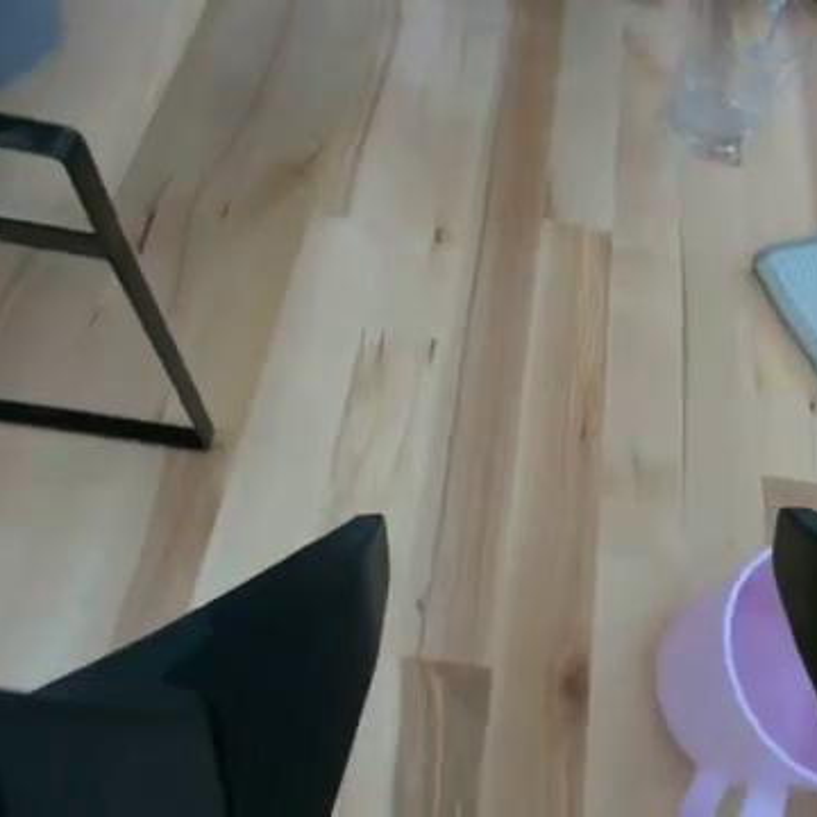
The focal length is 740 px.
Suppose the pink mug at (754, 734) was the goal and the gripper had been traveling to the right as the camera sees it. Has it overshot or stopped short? stopped short
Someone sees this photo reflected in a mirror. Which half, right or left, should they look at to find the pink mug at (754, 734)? left
